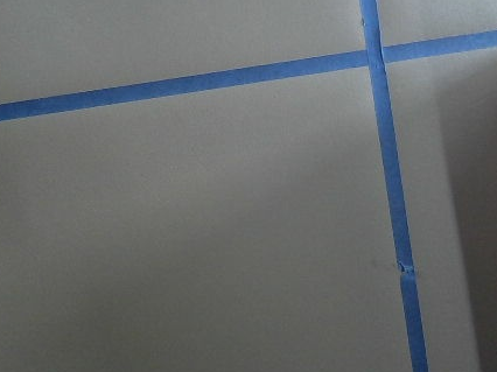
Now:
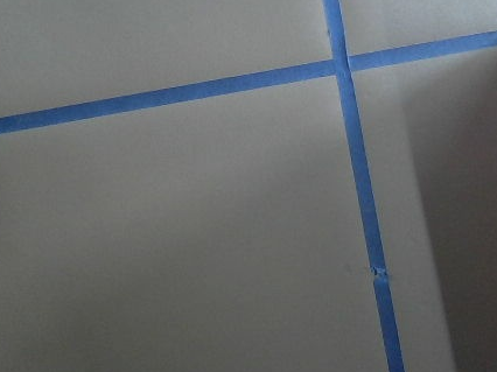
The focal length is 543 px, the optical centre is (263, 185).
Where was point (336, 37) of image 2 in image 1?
[370, 27]
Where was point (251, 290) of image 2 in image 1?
[275, 284]
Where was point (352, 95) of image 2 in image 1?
[385, 87]
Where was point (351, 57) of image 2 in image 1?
[385, 48]
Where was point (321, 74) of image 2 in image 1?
[353, 64]
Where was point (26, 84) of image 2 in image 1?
[51, 67]
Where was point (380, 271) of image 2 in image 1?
[408, 268]
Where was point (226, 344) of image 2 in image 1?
[249, 337]
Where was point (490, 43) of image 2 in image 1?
out of view
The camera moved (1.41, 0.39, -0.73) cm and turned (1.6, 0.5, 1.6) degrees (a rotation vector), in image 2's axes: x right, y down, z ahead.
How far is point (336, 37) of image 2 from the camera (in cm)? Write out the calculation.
Match in image 1: (370, 27)
Lens distortion: small
Without the rotation = (370, 27) rotated by (-1.6, -0.5, -1.6) degrees = (360, 41)
Disparity in x = 360 − 336 = 24 px
Pixels from centre = 360 − 263 = 97 px
Depth = (focal length × move right − pixels from centre × move ahead) ÷ disparity = (543 × 1.41 − 97 × (-0.73)) ÷ 24 = (765.63 − (-70.81)) ÷ 24 = 836.44 ÷ 24 = 34.9 cm
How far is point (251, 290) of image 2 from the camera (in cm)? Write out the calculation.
Match in image 1: (275, 284)
Lens distortion: small
Without the rotation = (275, 284) rotated by (-1.6, -0.5, -1.6) degrees = (273, 299)
Disparity in x = 273 − 251 = 22 px
Pixels from centre = 273 − 263 = 10 px
Depth = (focal length × move right − pixels from centre × move ahead) ÷ disparity = (543 × 1.41 − 10 × (-0.73)) ÷ 22 = (765.63 − (-7.3)) ÷ 22 = 772.93 ÷ 22 = 35.1 cm
